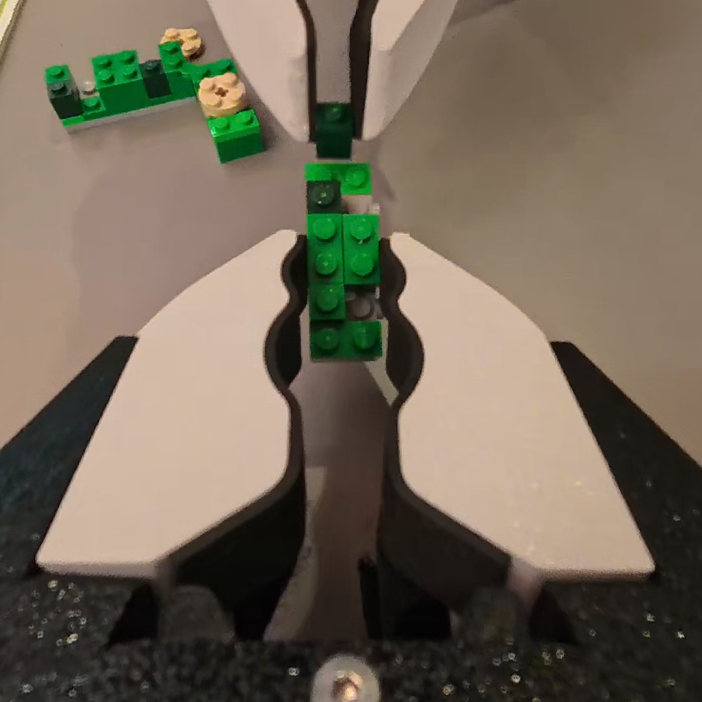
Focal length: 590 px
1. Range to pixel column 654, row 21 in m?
roughly 0.232 metres
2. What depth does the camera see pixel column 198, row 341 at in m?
roughly 0.094 metres
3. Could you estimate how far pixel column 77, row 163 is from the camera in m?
roughly 0.198 metres
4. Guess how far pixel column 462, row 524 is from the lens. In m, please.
roughly 0.071 metres
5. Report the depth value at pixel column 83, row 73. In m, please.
roughly 0.215 metres
